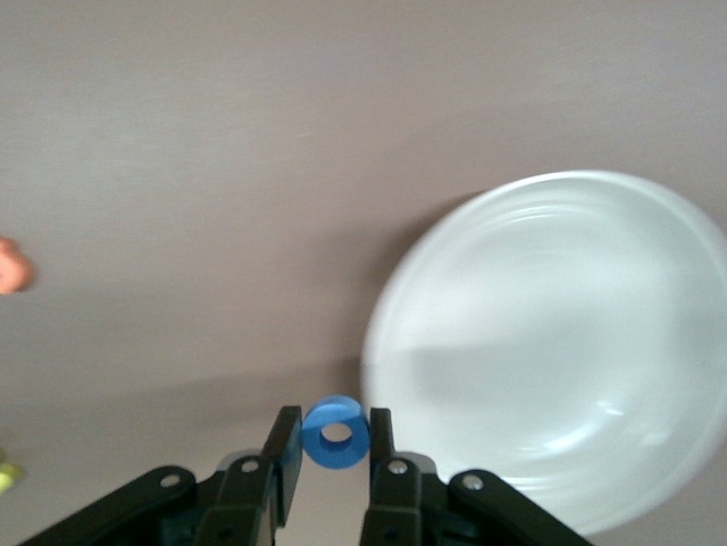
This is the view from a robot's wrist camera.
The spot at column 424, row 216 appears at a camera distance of 22.7 cm.
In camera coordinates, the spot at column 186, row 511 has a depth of 10.6 cm.
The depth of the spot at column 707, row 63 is 22.2 cm.
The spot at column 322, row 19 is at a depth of 20.7 cm.
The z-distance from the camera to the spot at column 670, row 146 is 22.9 cm.
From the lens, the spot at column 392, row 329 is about 21.8 cm away.
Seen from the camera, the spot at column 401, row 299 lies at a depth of 21.4 cm.
